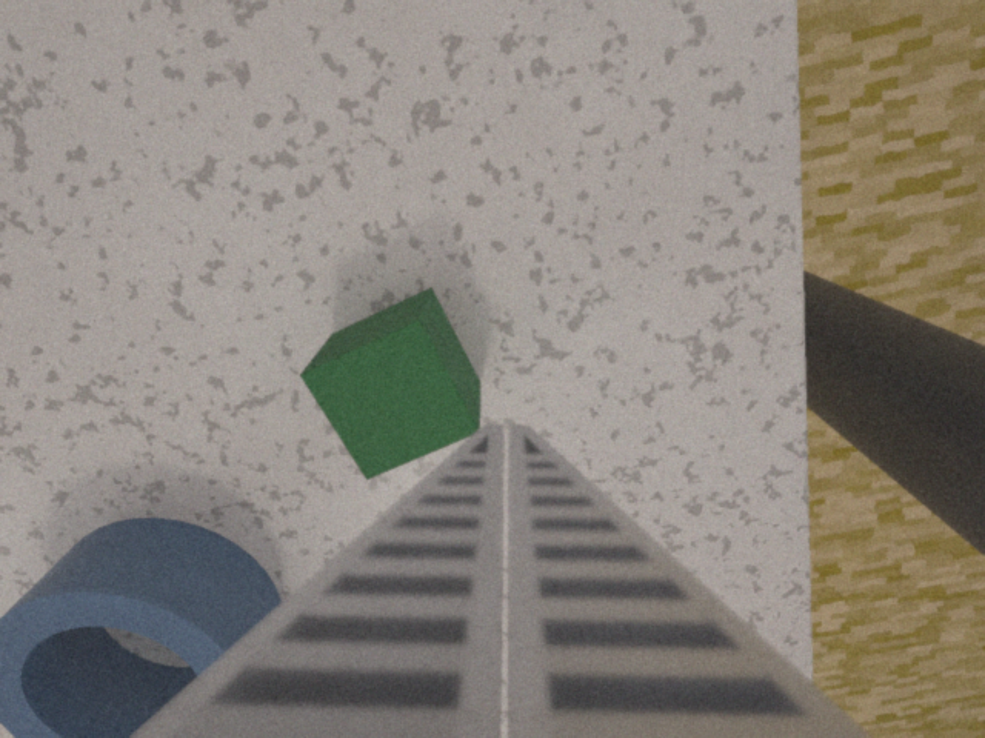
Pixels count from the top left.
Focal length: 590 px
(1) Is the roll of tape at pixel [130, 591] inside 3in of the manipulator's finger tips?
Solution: no
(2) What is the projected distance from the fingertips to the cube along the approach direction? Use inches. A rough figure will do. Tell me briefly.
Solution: 4in in the pointing direction.
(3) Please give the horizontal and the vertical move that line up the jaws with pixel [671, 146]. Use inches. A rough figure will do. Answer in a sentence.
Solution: Adjust 2in to the right and 2in up.
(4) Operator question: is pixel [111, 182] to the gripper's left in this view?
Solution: yes
